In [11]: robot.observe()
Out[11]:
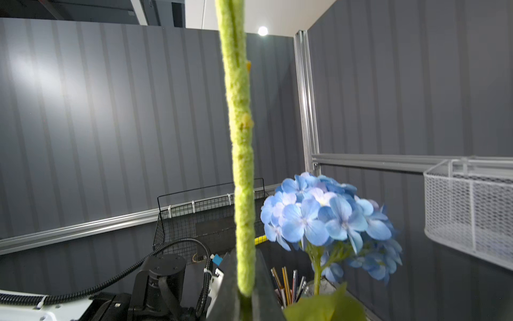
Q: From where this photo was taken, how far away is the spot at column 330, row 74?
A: 24.8 inches.
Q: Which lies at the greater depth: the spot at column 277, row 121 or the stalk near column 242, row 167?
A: The spot at column 277, row 121.
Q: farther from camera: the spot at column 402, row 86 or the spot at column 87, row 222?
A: The spot at column 87, row 222.
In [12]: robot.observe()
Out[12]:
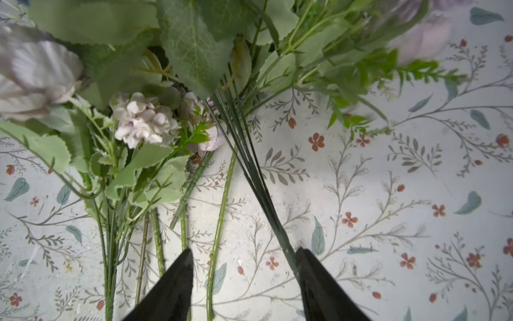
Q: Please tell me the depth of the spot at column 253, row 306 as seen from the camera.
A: 7.1 inches.
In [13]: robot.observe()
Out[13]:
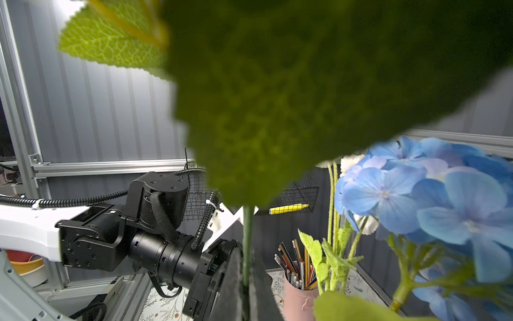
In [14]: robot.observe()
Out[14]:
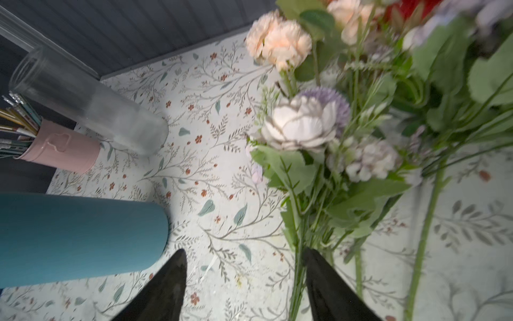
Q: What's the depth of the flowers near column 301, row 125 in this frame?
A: 5.0 inches.
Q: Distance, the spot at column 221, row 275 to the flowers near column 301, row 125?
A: 8.7 inches.
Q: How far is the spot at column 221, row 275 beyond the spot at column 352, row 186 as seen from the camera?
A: 3.7 inches.
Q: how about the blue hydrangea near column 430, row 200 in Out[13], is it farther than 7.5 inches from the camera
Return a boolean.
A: False
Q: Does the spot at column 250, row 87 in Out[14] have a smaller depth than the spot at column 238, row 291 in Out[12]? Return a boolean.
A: False
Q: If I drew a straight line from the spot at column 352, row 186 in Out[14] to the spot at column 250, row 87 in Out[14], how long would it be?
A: 9.7 inches.
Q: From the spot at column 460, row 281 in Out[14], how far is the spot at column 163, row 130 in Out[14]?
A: 17.8 inches.
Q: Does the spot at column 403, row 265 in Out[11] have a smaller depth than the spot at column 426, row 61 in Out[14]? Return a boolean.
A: False
